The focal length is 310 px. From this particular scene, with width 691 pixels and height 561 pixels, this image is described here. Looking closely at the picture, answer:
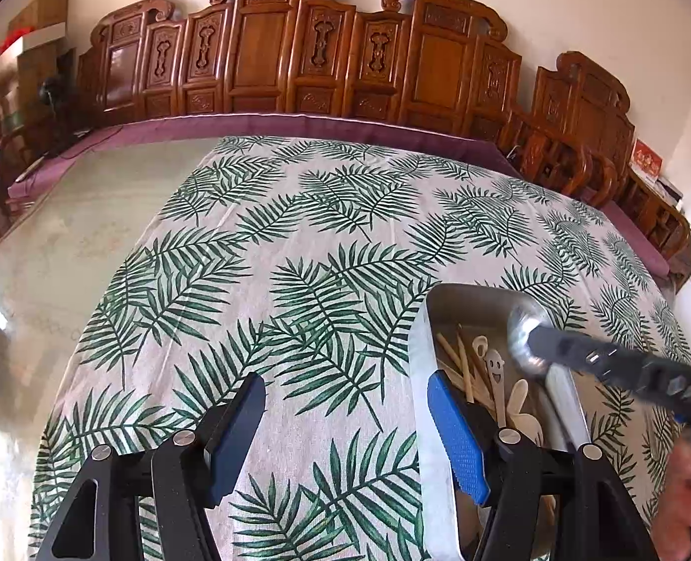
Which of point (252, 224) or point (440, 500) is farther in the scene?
point (252, 224)

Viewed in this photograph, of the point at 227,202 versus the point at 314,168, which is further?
the point at 314,168

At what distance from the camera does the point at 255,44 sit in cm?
90.9

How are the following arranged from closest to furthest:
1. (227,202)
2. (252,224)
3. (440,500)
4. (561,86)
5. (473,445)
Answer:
1. (473,445)
2. (440,500)
3. (252,224)
4. (227,202)
5. (561,86)

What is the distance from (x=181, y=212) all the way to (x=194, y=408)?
0.870 feet

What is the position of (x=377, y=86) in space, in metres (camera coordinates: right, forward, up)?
(0.120, 1.009, 0.755)

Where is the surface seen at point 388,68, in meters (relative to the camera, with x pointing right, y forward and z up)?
(0.165, 0.969, 0.826)

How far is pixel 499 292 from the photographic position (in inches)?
9.37

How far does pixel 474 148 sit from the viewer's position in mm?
1000

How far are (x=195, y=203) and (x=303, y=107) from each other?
90.5 cm

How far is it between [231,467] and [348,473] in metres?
0.13

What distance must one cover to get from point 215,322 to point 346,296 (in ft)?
0.40

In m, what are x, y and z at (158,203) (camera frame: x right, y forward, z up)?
(-0.261, 0.363, 0.111)

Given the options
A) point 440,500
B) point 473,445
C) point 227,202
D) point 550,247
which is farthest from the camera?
point 550,247

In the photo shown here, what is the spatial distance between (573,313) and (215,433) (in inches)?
15.78

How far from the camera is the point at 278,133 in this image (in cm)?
86.1

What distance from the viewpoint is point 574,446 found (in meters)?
0.15

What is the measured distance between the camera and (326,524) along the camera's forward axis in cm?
14.7

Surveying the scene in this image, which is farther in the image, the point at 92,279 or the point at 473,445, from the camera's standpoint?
the point at 92,279

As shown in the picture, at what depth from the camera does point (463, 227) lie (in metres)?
0.40

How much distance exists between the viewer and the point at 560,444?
0.564ft

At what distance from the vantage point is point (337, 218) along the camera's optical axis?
1.211ft

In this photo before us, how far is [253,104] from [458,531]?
1331 millimetres
